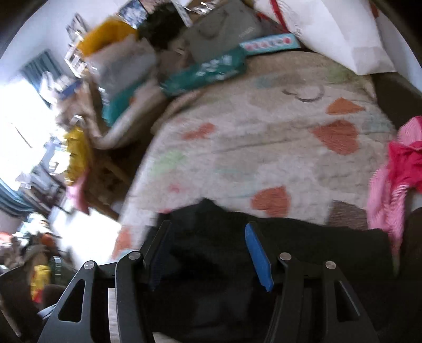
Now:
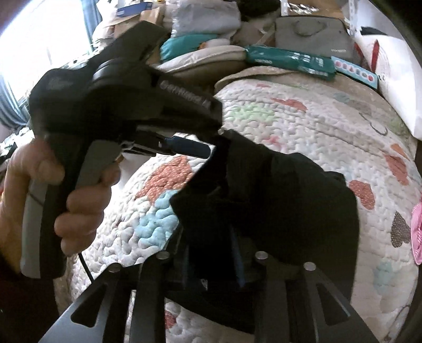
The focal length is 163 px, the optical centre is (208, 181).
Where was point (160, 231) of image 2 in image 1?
hidden
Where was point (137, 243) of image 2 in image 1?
hidden
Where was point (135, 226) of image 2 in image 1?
hidden
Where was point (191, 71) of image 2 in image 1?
[130, 131]
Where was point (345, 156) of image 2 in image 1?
[250, 166]
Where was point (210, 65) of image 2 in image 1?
[140, 120]
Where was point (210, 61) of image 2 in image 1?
[138, 116]
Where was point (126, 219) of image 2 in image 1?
hidden
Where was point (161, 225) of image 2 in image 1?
hidden
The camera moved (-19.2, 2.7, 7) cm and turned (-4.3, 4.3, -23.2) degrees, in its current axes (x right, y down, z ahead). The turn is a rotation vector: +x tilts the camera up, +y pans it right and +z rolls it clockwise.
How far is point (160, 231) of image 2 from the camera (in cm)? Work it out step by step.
In image 1: hidden, so can't triangulate
Depth by eye ≈ 17.6 cm
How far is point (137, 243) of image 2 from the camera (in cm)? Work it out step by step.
In image 1: hidden, so can't triangulate
Depth by eye ≈ 17.0 cm
